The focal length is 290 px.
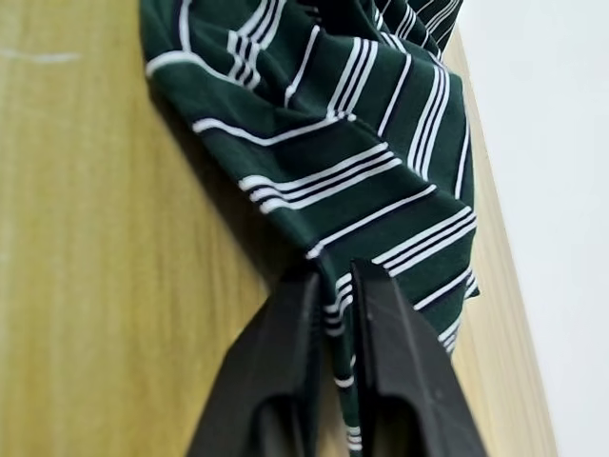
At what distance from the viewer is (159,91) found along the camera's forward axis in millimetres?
94

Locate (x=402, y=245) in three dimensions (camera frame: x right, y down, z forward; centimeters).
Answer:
(4.0, 0.1, 12.6)

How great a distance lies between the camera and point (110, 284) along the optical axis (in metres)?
0.080

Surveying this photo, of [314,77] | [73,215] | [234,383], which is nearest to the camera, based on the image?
[234,383]

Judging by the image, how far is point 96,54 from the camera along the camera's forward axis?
8.7 centimetres

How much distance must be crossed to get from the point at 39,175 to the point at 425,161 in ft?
0.533

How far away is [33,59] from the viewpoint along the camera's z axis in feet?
0.253

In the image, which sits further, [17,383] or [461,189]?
[461,189]

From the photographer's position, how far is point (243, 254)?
0.341 ft

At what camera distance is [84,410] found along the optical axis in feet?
0.235

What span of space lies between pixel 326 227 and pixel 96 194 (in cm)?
7.4

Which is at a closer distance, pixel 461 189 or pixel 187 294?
pixel 187 294

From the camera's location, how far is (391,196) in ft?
0.417

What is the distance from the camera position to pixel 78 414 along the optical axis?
7.1 cm

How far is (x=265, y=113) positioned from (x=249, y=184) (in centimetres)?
3.5

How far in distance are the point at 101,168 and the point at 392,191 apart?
0.348 feet

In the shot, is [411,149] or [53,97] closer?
[53,97]

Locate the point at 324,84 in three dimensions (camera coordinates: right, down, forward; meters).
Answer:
(0.007, -0.069, 0.127)

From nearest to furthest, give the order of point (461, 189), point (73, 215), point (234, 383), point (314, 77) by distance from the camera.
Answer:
point (234, 383) < point (73, 215) < point (314, 77) < point (461, 189)

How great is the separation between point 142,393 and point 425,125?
0.568ft

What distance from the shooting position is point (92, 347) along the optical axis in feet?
0.246

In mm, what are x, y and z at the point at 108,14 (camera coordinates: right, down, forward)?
(-65, -73, 91)
